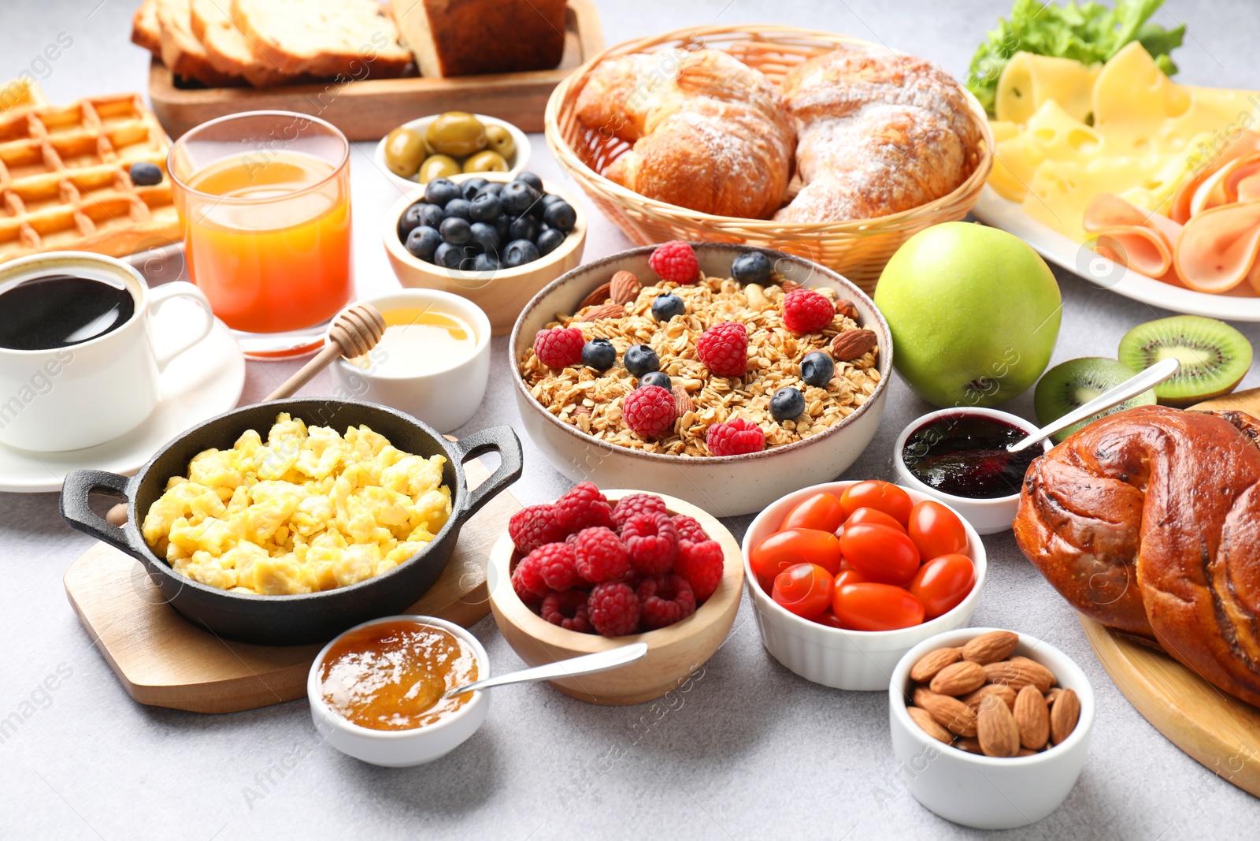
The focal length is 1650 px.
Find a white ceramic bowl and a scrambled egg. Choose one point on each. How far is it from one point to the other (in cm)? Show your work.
White ceramic bowl: pixel (697, 473), depth ≈ 76.2 cm
Scrambled egg: pixel (299, 510), depth ≈ 72.3 cm
Offset in the image plane ≈ 17.6 cm
Depth offset = 76.2 - 72.3 = 3.9 cm
Distance = √(offset in the image plane² + depth offset²) = √(17.6² + 3.9²) = 18.0 cm
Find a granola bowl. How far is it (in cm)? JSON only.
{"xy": [709, 397], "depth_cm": 80.3}
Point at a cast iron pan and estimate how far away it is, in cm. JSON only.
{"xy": [293, 607], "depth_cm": 68.7}
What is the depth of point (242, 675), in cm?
70.4
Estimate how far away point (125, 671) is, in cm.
70.7
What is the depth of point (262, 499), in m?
0.728
